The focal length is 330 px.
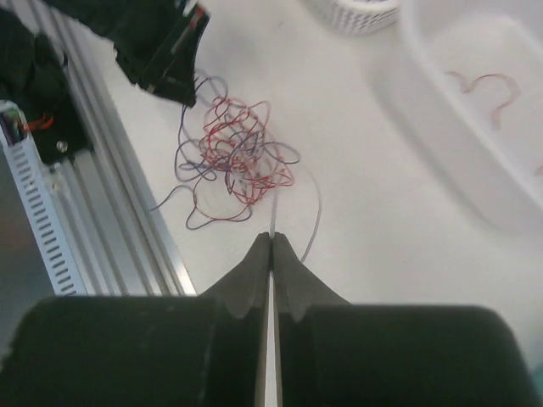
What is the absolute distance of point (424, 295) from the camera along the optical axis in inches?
16.59

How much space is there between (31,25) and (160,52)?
1.149 feet

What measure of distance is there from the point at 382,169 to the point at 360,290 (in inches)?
6.53

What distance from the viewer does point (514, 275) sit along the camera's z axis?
1.393 feet

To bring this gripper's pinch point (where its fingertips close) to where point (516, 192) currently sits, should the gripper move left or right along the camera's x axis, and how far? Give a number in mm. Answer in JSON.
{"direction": "right", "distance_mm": 246}

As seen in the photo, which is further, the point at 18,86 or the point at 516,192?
the point at 18,86

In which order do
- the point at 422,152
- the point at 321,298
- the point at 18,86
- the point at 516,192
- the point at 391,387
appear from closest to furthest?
the point at 391,387 < the point at 321,298 < the point at 516,192 < the point at 18,86 < the point at 422,152

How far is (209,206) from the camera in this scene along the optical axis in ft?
1.46

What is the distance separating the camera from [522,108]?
0.46 meters

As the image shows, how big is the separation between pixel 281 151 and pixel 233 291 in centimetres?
38.8

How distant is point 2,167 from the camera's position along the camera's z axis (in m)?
0.46

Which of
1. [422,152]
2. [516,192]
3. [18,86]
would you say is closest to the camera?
[516,192]

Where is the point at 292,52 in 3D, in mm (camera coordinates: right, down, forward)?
(29, -229, 486)

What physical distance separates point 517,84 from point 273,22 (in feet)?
1.20

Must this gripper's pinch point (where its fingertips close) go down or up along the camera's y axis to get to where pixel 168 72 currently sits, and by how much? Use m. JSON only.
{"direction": "up", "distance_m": 0.157}

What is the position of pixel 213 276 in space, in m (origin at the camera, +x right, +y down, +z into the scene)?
(-0.077, 0.089, 0.428)

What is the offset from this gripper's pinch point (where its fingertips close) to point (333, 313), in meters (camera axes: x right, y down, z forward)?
(0.007, -0.007, -0.117)

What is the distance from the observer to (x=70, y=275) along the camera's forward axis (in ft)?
1.41

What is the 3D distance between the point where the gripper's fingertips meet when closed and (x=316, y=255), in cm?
29.1

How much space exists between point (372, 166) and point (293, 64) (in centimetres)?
18.8

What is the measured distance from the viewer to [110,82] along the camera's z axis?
1.580 ft

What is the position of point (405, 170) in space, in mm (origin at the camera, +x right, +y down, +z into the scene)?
(181, -51, 452)

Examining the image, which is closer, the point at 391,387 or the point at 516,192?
the point at 391,387

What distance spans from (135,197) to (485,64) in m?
0.53

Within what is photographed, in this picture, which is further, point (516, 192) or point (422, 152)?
point (422, 152)

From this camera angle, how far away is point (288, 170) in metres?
0.45

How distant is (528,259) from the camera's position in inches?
16.86
